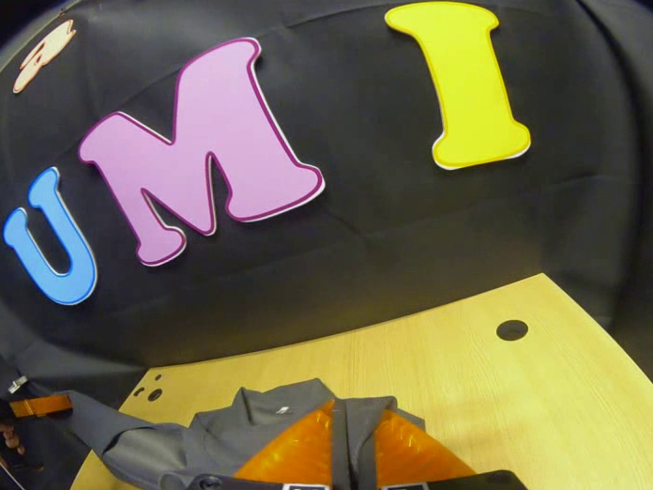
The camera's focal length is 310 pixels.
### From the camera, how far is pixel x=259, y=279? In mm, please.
around 500 mm

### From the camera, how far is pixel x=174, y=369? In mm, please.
around 679 mm

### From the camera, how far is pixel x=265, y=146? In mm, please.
around 381 mm

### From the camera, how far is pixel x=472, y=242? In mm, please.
around 463 mm

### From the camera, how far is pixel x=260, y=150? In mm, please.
around 383 mm

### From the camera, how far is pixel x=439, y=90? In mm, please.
around 336 mm

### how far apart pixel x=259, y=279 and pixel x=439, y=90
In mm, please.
around 433 mm

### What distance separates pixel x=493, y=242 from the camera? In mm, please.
around 462 mm

